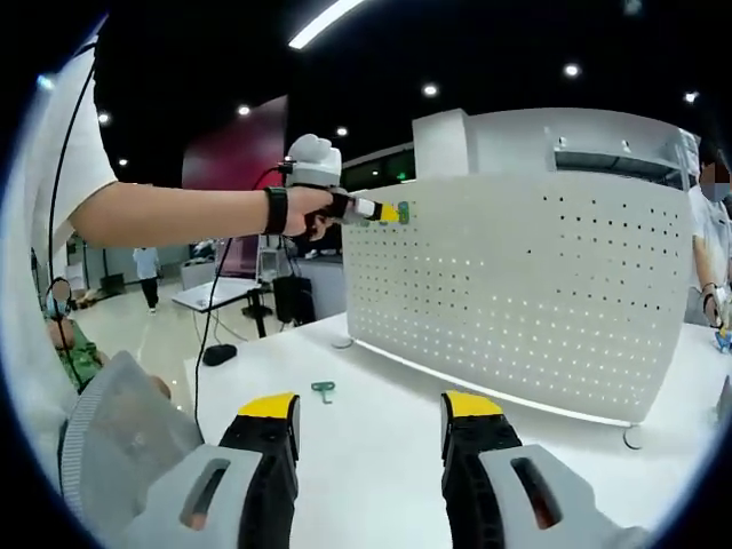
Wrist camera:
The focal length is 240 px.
Q: Camera distance of the spot at pixel x=342, y=320?
A: About 77.6 cm from the camera.
Q: Estimate the camera's range to the spare hook @ x=324, y=392.
A: The depth is 40.2 cm.
Q: Let me check the distance from the spare hook @ x=324, y=392 to the white table @ x=378, y=435.
A: It's about 14.0 cm.
